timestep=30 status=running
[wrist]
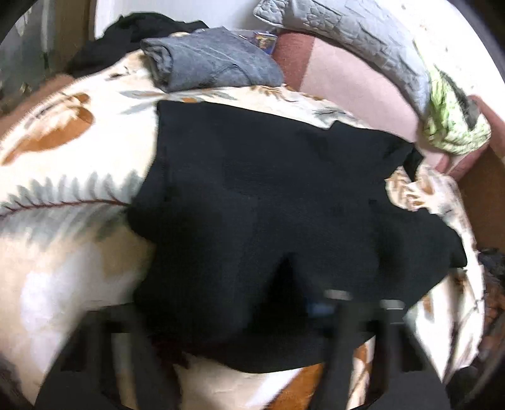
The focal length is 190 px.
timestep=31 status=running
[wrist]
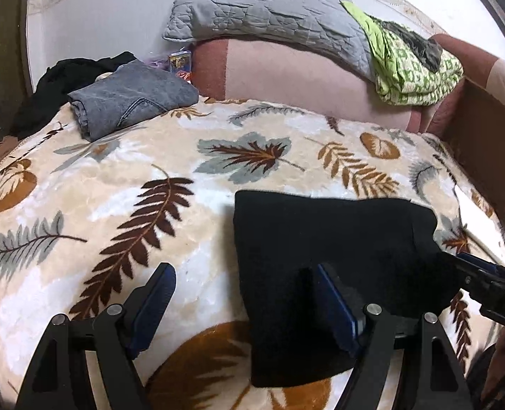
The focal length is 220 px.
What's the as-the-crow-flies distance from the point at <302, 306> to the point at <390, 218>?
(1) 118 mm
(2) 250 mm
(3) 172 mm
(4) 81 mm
(1)
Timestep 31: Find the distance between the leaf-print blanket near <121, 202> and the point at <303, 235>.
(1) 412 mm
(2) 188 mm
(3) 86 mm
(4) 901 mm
(2)
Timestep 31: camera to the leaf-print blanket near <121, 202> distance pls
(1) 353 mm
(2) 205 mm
(2)
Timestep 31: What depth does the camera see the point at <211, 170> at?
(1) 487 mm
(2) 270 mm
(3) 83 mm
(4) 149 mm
(2)
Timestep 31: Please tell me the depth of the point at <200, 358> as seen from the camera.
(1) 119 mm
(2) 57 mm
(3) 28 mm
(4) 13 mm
(1)
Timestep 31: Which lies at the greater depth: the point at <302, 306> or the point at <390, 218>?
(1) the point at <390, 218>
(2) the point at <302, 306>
(1)
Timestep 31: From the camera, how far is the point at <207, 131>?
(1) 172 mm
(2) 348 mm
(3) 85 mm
(2)
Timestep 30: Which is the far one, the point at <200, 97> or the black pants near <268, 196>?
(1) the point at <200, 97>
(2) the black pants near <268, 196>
(1)
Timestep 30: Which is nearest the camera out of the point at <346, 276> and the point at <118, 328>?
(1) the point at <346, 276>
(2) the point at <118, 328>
(2)
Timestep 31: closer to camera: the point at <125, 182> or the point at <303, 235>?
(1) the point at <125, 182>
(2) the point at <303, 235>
(2)
